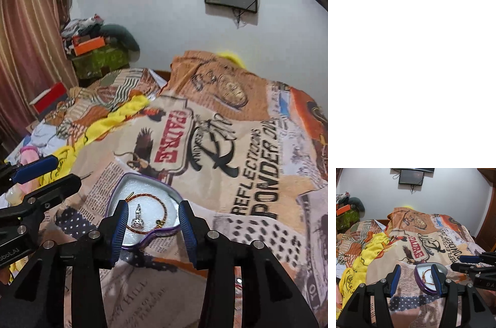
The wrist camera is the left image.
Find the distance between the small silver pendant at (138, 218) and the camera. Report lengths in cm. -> 18.4 cm
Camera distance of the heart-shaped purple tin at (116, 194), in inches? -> 7.8 in
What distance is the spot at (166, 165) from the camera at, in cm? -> 25.9 cm
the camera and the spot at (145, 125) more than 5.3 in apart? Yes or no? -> Yes
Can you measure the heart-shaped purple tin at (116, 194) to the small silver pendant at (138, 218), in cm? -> 4.3 cm
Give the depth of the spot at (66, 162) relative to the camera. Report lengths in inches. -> 15.9 in
